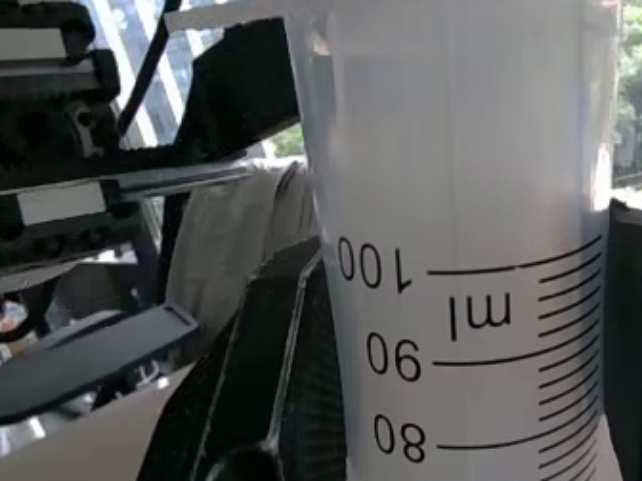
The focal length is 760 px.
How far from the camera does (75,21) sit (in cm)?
19.0

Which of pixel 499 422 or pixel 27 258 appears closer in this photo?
pixel 499 422

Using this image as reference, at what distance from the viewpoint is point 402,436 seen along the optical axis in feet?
0.272

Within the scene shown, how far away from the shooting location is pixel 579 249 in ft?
0.246

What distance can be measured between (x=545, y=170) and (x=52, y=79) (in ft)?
0.488

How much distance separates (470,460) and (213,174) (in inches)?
4.80

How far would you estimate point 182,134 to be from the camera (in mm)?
186

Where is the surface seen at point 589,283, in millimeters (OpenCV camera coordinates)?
(29, 5, 78)

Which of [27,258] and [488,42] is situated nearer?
[488,42]

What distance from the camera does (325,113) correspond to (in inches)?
3.01

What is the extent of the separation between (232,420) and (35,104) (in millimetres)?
144

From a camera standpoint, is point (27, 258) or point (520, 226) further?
point (27, 258)

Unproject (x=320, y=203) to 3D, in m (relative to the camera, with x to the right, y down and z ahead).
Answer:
(0.000, -0.004, 0.081)

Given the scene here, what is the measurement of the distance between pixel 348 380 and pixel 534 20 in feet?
0.143

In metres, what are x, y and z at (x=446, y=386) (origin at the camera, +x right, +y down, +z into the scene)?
(0.013, 0.015, 0.078)

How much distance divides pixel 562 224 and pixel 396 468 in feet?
0.110

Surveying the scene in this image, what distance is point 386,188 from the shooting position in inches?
2.92

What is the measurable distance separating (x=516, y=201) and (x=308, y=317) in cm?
2.4

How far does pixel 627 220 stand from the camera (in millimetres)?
80

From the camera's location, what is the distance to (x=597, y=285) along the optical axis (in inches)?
3.13

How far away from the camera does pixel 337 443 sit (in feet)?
0.277
